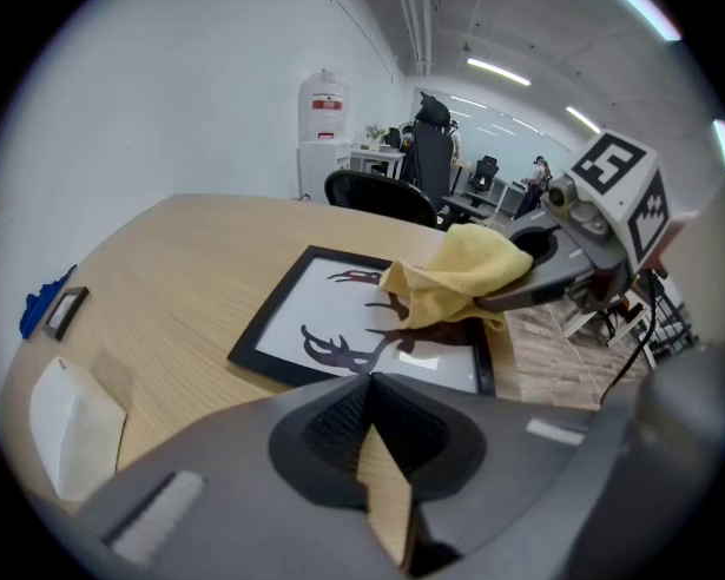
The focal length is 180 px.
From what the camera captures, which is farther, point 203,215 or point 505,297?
point 203,215

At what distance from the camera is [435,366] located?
12.6 centimetres

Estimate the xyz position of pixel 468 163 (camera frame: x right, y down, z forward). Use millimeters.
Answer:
(2415, -2899, 3192)

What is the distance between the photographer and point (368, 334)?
0.14 m

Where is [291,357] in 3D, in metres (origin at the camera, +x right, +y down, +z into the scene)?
(-0.052, 0.049, 0.120)

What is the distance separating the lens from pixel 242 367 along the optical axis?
10.8cm

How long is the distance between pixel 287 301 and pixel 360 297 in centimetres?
6.8

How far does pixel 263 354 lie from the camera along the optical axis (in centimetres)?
11.6

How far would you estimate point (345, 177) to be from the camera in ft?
1.70

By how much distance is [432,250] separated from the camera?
254 mm

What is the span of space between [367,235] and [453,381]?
222 mm

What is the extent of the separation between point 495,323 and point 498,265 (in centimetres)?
8.0

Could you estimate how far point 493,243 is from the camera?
0.11m

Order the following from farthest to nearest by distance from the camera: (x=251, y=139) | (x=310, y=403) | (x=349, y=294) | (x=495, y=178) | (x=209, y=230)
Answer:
1. (x=495, y=178)
2. (x=251, y=139)
3. (x=209, y=230)
4. (x=349, y=294)
5. (x=310, y=403)

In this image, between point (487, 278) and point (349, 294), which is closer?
point (487, 278)

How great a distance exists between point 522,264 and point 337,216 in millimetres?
282

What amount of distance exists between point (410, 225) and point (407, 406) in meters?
0.29

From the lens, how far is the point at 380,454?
0.09m

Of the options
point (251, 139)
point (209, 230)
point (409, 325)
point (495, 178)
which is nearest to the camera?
point (409, 325)

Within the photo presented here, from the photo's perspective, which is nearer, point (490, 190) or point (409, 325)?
point (409, 325)

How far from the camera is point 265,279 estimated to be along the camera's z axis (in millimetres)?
183

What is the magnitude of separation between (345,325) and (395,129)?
3556mm

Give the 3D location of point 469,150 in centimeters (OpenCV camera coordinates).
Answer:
(239.1, -313.0, 300.4)
